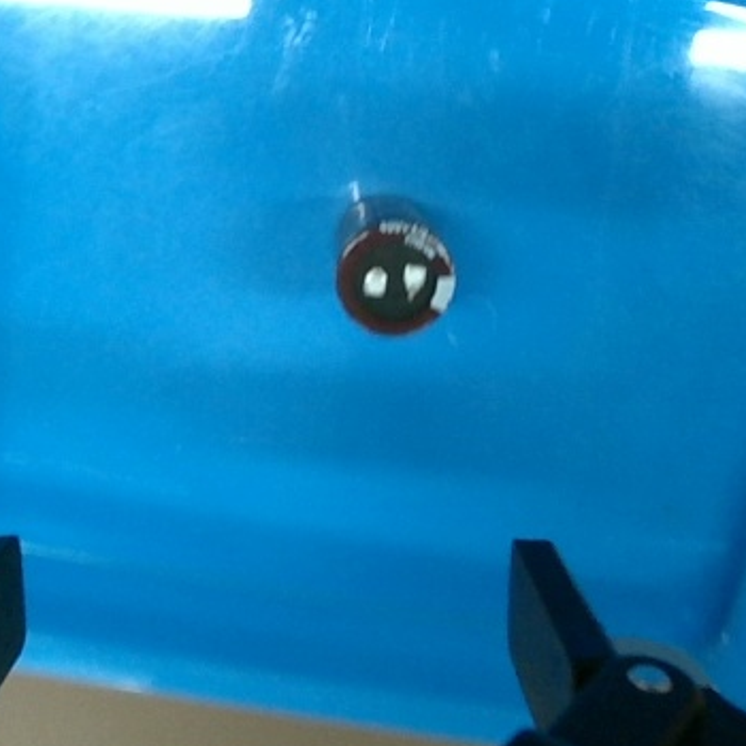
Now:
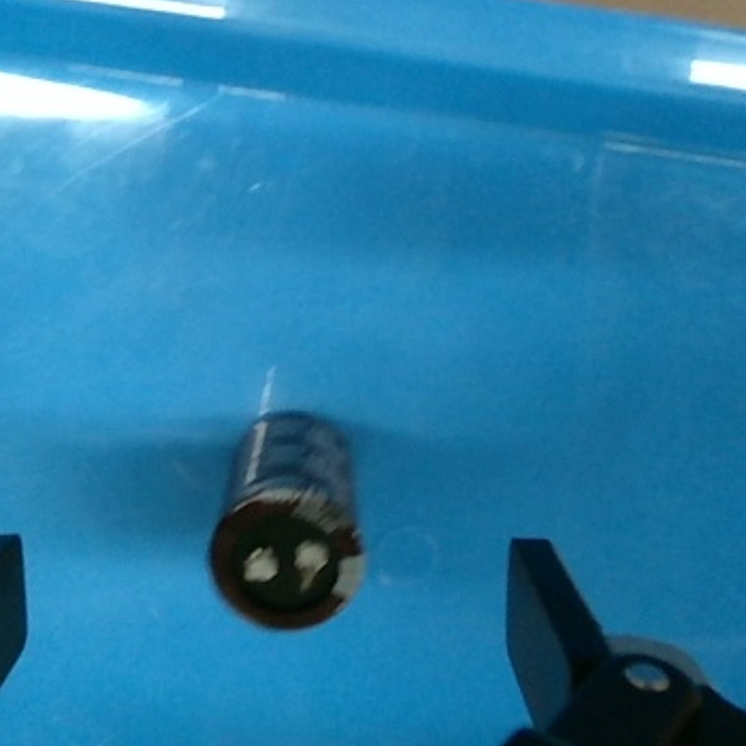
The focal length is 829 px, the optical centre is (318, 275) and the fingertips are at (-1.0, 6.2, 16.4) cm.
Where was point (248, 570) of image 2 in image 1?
[366, 287]
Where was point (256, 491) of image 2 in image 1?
[374, 225]
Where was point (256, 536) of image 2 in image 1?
[374, 260]
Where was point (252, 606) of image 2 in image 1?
[367, 317]
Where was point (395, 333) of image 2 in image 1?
[470, 135]
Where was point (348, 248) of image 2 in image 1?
[436, 61]
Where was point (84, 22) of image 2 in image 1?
out of view
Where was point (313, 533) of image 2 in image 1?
[418, 258]
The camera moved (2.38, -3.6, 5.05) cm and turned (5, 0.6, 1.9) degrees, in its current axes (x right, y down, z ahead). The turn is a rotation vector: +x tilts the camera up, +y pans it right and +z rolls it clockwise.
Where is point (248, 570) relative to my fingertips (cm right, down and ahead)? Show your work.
In image 1: (366, 287)
Lens distortion: small
With the camera's turn undone = (366, 287) rotated by (-5, -0.6, -1.9) degrees = (359, 358)
Shift in y = 358 - 570 = -212 px
Pixels from centre = 358 - 275 = 83 px
Depth = (focal length · move down - pixels from centre · move ahead) / shift = (829 · (-3.6) - 83 · 5.05) / (-212) = (-2984.4 - 419.15) / (-212) = -3403.55 / (-212) = 16.1 cm
Right of the camera = (x - centre x) · depth / focal length = (248 - 318) · 16.1 / 829 = -1.4 cm
Down from the camera = (y - centre y) · depth / focal length = (570 - 275) · 16.1 / 829 = 5.7 cm
From the fingertips = (right, down, depth) - fingertips = (-1.4, 5.7, 16.1) - (-1.0, 6.2, 16.4) = (-0.4, -0.5, -0.3) cm
Is that point where the fingertips would close? yes
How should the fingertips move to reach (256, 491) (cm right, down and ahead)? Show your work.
In image 1: (374, 225)
Lens distortion: small
With the camera's turn undone = (374, 225) rotated by (-5, -0.6, -1.9) degrees = (365, 296)
Shift in y = 296 - 491 = -195 px
Pixels from centre = 296 - 275 = 21 px
Depth = (focal length · move down - pixels from centre · move ahead) / shift = (829 · (-3.6) - 21 · 5.05) / (-195) = (-2984.4 - 106.05) / (-195) = -3090.45 / (-195) = 15.8 cm
Right of the camera = (x - centre x) · depth / focal length = (256 - 318) · 15.8 / 829 = -1.2 cm
Down from the camera = (y - centre y) · depth / focal length = (491 - 275) · 15.8 / 829 = 4.1 cm
From the fingertips = (right, down, depth) - fingertips = (-1.2, 4.1, 15.8) - (-1.0, 6.2, 16.4) = (-0.2, -2.1, -0.6) cm
Is that point where the fingertips would close? no
